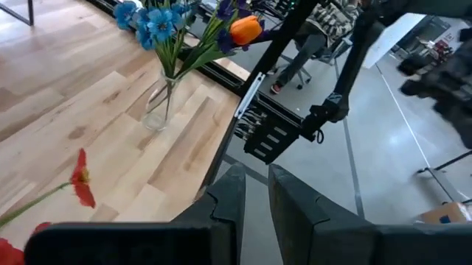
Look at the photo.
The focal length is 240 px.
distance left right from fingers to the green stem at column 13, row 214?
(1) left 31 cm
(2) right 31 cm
(1) left 31 cm
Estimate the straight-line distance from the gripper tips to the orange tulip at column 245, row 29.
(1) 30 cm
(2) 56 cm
(1) 30 cm
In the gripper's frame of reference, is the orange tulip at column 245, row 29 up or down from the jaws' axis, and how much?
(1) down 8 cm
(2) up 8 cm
(2) up 8 cm
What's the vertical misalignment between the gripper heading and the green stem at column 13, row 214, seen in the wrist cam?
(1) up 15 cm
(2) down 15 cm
(2) down 15 cm
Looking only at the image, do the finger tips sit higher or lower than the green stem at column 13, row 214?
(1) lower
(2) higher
(2) higher
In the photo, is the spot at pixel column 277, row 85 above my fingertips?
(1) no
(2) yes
(2) yes
